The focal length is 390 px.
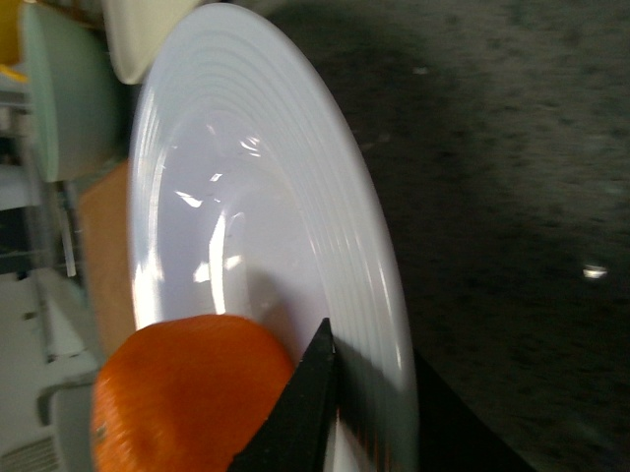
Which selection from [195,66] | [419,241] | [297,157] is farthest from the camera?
[195,66]

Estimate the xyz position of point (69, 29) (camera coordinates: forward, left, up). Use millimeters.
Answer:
(281, 178, 153)

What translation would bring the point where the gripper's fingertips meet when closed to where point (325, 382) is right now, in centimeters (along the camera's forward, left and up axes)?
(-2.5, 0.6, -0.5)

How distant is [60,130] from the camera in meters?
0.28

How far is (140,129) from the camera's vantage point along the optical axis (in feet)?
0.63

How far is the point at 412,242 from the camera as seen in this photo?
0.360ft

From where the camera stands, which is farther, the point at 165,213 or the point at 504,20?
the point at 165,213

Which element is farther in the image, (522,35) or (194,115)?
(194,115)

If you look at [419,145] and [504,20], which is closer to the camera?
[504,20]

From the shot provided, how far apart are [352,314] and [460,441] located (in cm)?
2.8

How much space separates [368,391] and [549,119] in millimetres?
66

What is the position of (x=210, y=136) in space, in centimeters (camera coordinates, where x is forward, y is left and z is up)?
(15.7, 4.2, 4.2)

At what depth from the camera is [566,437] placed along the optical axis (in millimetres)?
84

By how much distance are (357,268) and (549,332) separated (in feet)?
0.15

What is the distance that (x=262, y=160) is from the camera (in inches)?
5.47

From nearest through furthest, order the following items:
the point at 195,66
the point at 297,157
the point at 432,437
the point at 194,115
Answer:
the point at 432,437 < the point at 297,157 < the point at 195,66 < the point at 194,115

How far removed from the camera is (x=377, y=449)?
0.254ft

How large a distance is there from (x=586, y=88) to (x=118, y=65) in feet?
0.95

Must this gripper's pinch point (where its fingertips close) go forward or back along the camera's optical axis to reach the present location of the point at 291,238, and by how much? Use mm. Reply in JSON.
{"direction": "forward", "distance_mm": 40}

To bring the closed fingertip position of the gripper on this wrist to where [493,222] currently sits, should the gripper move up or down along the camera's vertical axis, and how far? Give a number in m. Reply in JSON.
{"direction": "up", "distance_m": 0.027}

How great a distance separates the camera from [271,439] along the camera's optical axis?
2.44 inches

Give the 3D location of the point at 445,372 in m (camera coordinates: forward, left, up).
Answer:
(0.106, -0.035, -0.036)

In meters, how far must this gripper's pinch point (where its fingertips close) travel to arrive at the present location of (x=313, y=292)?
0.04

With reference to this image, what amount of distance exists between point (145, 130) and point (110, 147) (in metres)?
0.15

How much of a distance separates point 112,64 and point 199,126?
20.5 cm

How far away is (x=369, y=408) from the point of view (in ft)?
0.25

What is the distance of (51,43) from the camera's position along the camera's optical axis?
0.27 m
